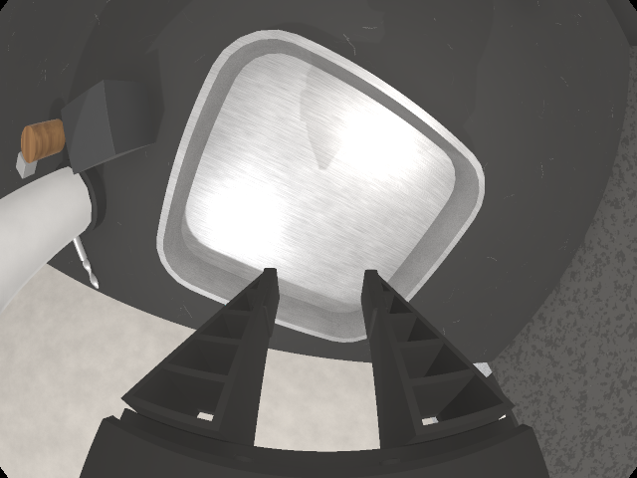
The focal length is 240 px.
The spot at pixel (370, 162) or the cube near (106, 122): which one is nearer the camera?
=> cube near (106, 122)
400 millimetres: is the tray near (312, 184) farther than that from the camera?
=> no
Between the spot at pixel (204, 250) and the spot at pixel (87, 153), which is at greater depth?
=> spot at pixel (204, 250)
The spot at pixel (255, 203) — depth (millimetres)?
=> 206
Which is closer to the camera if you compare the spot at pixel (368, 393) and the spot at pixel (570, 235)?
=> spot at pixel (570, 235)
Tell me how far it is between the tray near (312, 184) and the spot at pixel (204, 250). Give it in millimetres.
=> 125
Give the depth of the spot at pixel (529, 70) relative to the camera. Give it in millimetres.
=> 146
